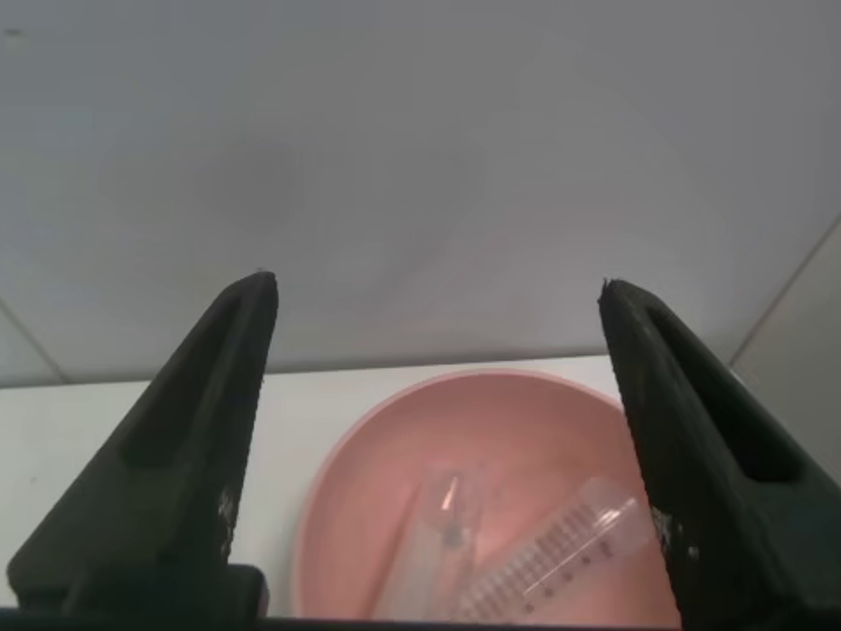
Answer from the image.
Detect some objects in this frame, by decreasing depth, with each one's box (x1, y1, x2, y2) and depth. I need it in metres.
- clear plastic tube: [373, 471, 482, 620], 0.246 m
- pink plastic bowl: [291, 370, 680, 627], 0.245 m
- clear plastic tube: [450, 479, 654, 624], 0.235 m

